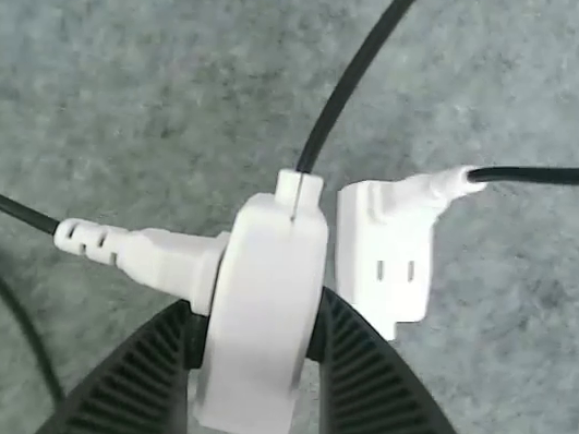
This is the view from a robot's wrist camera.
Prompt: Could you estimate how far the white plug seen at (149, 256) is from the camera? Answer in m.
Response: Maybe 0.121m.

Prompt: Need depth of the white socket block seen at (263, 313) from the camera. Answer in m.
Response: Around 0.111m.

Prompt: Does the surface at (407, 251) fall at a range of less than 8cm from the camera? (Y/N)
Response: N.

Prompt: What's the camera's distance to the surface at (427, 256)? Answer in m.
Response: Maybe 0.177m.

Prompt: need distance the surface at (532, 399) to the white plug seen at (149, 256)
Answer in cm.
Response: Best guess: 17.6cm.

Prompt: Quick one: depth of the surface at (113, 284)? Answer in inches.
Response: Depth: 6.6in.

